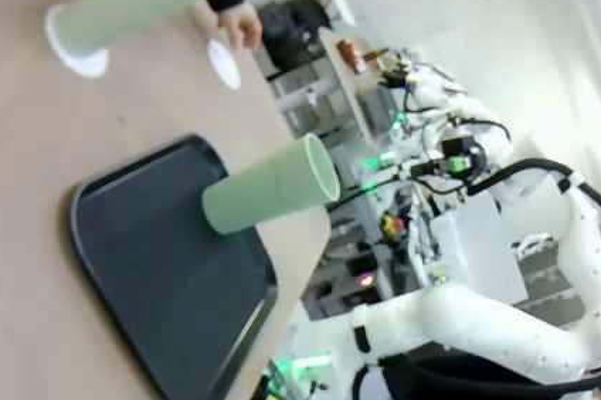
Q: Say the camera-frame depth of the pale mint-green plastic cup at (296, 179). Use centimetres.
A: Looking through the camera, the pale mint-green plastic cup at (296, 179) is about 59.3 cm away.
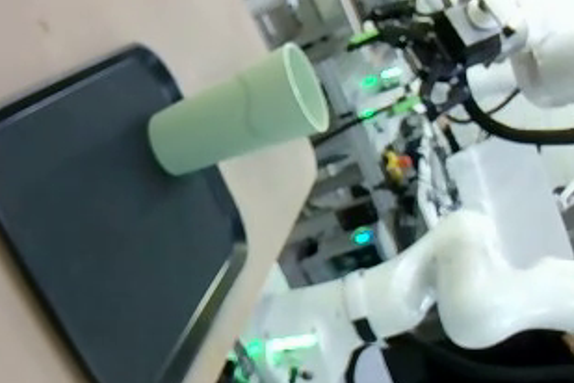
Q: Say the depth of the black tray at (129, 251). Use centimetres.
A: Looking through the camera, the black tray at (129, 251) is about 56.4 cm away.
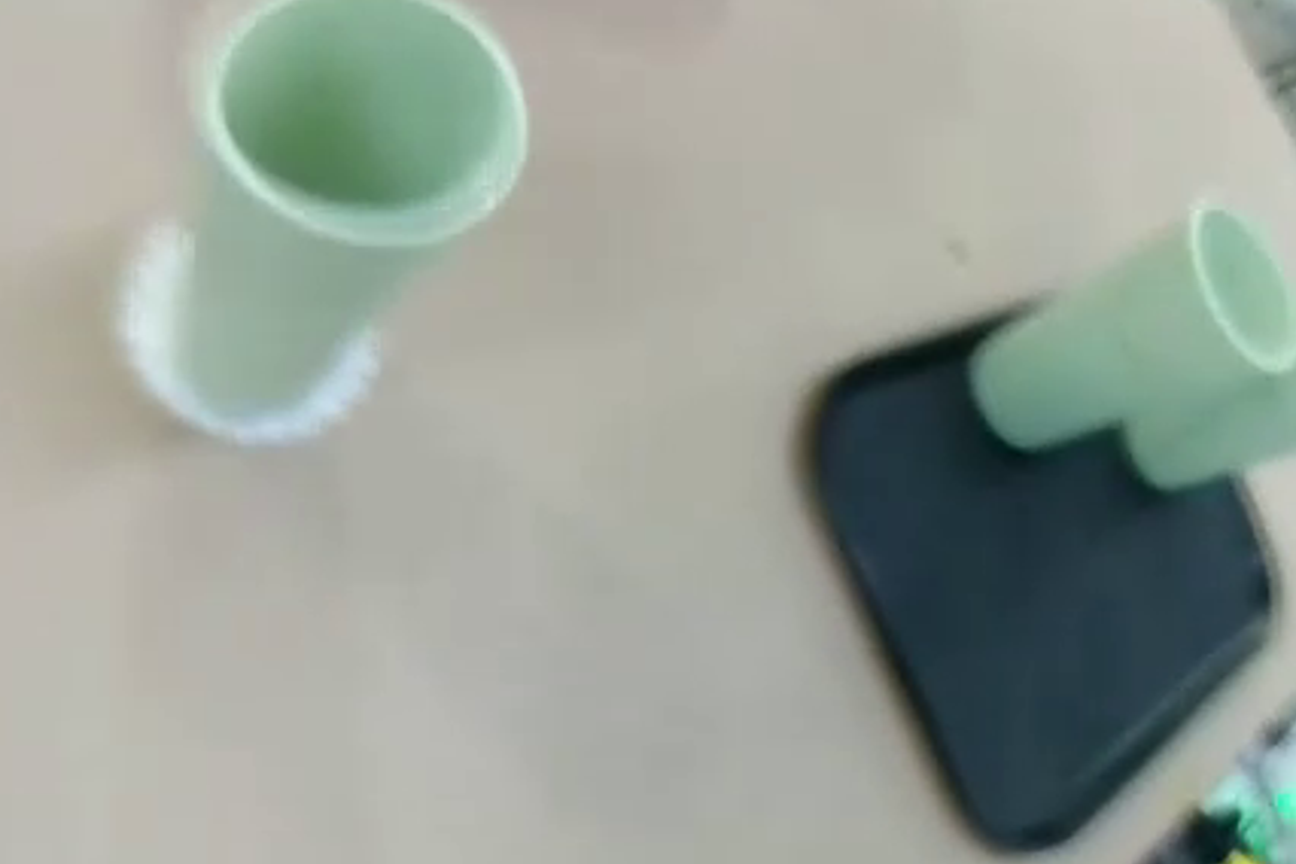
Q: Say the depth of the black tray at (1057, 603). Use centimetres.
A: Looking through the camera, the black tray at (1057, 603) is about 58.8 cm away.
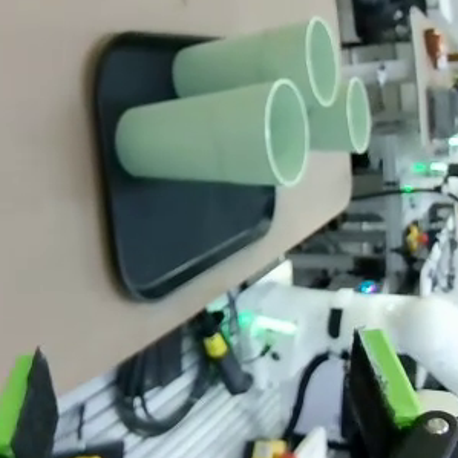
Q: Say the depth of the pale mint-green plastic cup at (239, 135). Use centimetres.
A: Looking through the camera, the pale mint-green plastic cup at (239, 135) is about 43.2 cm away.
